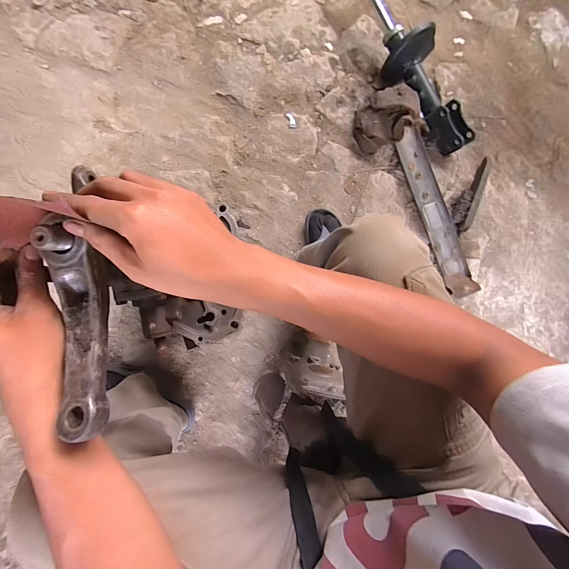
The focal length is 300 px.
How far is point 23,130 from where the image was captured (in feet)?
2.366

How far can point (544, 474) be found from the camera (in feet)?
0.616

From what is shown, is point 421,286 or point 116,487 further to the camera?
point 421,286

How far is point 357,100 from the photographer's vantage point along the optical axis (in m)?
0.834

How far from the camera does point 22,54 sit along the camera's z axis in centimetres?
72.0

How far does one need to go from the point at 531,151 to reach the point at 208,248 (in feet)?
3.782

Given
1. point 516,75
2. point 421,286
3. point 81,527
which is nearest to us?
point 81,527

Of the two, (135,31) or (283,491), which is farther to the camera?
(135,31)

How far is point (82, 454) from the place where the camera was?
0.784 feet

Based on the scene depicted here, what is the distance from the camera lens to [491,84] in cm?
90.4

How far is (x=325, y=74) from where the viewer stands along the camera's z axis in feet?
2.727

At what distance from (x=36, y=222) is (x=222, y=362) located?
608 millimetres

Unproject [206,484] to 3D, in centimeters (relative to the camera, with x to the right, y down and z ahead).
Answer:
(-9.0, 22.7, 35.7)

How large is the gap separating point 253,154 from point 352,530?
0.793 meters

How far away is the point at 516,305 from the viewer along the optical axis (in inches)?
35.38

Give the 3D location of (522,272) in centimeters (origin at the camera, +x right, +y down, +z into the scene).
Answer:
(69.5, -4.2, 90.6)

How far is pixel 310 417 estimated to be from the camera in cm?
53.9

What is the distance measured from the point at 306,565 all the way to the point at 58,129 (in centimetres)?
102.1

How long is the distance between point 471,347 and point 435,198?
0.721 meters

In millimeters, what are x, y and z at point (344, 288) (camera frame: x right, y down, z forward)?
(48, 2, 246)

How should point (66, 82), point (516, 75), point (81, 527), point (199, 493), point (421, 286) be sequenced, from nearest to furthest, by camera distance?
point (81, 527) < point (421, 286) < point (199, 493) < point (66, 82) < point (516, 75)

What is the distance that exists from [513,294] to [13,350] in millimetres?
1099

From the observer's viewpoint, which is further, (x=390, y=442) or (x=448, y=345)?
(x=390, y=442)
